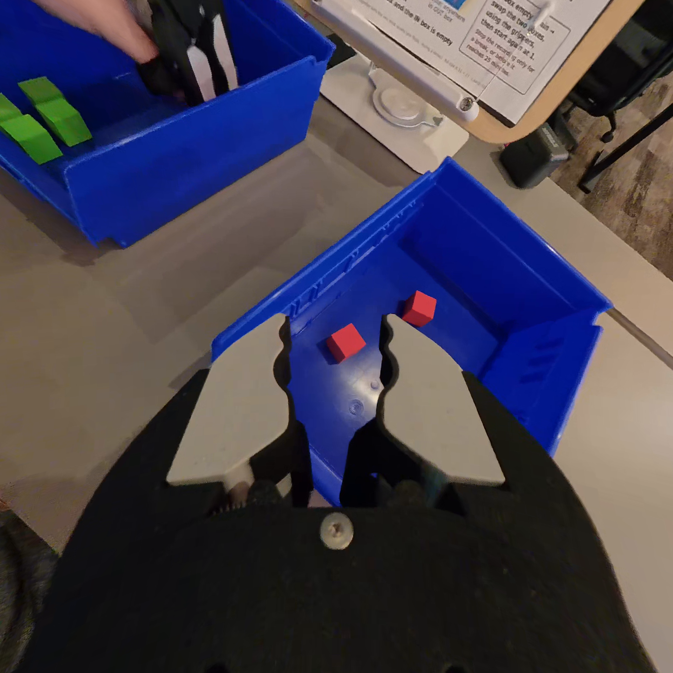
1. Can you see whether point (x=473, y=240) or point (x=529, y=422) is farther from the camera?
Probably point (x=473, y=240).
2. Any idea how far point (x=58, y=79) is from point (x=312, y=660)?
Looks like 0.494 m.
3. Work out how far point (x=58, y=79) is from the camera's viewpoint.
The depth is 0.294 m.
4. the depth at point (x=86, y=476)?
It's roughly 0.209 m from the lens.
